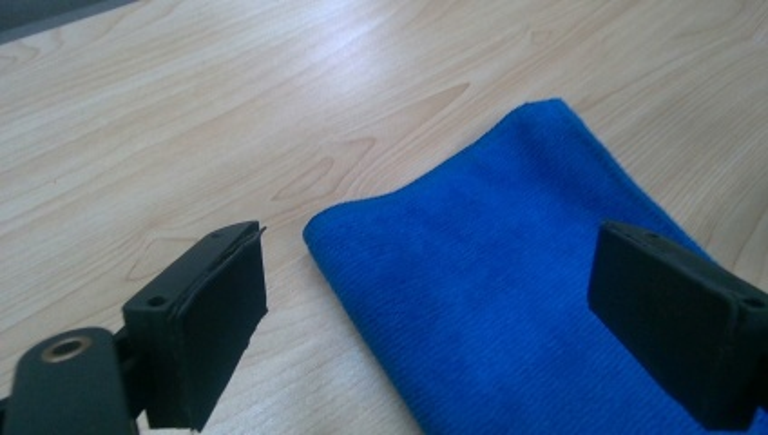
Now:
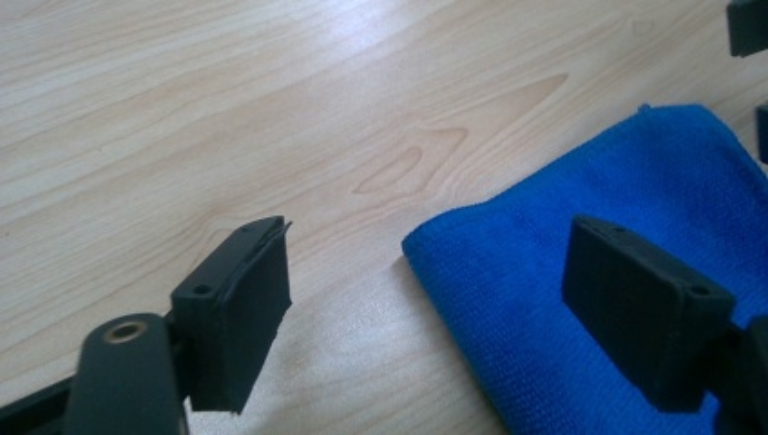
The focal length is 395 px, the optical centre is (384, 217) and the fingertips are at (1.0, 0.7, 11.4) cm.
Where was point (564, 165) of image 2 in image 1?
[456, 161]
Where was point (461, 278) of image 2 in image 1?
[342, 258]
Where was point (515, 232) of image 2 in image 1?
[406, 220]
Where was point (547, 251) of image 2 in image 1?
[437, 233]
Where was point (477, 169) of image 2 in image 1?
[382, 171]
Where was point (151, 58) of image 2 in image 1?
[101, 102]
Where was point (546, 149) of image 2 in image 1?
[445, 149]
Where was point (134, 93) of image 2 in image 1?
[86, 132]
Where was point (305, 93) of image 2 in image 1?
[234, 120]
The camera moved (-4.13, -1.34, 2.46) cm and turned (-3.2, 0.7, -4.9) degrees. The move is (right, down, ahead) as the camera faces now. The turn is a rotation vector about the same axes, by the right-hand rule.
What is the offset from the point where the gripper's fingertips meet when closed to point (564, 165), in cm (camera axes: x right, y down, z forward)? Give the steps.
Match in image 1: (456, 161)
Lens distortion: small
With the camera's turn undone = (456, 161) rotated by (3.2, -0.7, 4.9) degrees = (457, 145)
Shift in x = 457 - 564 = -107 px
Pixels from centre = 457 - 384 = 73 px
Depth = (focal length * move right - pixels from centre * move ahead) / shift = (395 * (-4.13) - 73 * 2.46) / (-107) = (-1631.35 - 179.58) / (-107) = -1810.93 / (-107) = 16.9 cm
Right of the camera = (x - centre x) * depth / focal length = (564 - 384) * 16.9 / 395 = 7.7 cm
Down from the camera = (y - centre y) * depth / focal length = (165 - 217) * 16.9 / 395 = -2.2 cm
From the fingertips = (right, down, depth) - fingertips = (7.7, -2.2, 16.9) - (1.0, 0.7, 11.4) = (6.7, -2.9, 5.5) cm
If I closed now, would that point be between the fingertips? no
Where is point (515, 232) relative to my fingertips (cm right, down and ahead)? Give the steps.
Match in image 1: (406, 220)
Lens distortion: small
With the camera's turn undone = (406, 220) rotated by (3.2, -0.7, 4.9) degrees = (402, 200)
Shift in x = 402 - 515 = -113 px
Pixels from centre = 402 - 384 = 18 px
Depth = (focal length * move right - pixels from centre * move ahead) / shift = (395 * (-4.13) - 18 * 2.46) / (-113) = (-1631.35 - 44.28) / (-113) = -1675.63 / (-113) = 14.8 cm
Right of the camera = (x - centre x) * depth / focal length = (515 - 384) * 14.8 / 395 = 4.9 cm
Down from the camera = (y - centre y) * depth / focal length = (232 - 217) * 14.8 / 395 = 0.6 cm
From the fingertips = (right, down, depth) - fingertips = (4.9, 0.6, 14.8) - (1.0, 0.7, 11.4) = (3.9, -0.1, 3.4) cm
If I closed now, would that point be between the fingertips? no
